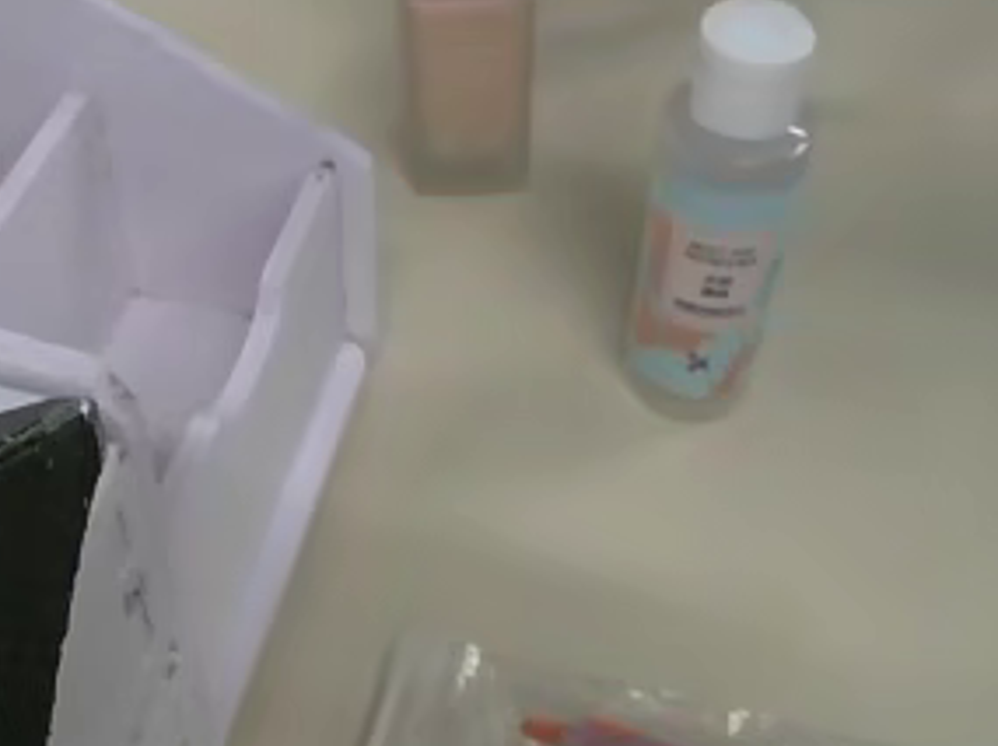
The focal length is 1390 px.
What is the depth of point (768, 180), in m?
0.282
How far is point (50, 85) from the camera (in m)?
0.284
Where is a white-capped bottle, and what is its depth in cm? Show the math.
Position in the image: (733, 148)
Edges: (653, 194), (794, 221)
Size in the image = √((794 - 653)² + (221 - 194)²) = 144 px
Real size ≈ 3.0 cm
Depth = focal length · real size / size in the image = 1390 · 3.0 / 144 = 29.0 cm
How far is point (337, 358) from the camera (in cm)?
30.4
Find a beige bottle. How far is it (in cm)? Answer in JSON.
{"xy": [467, 29], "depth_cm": 35.0}
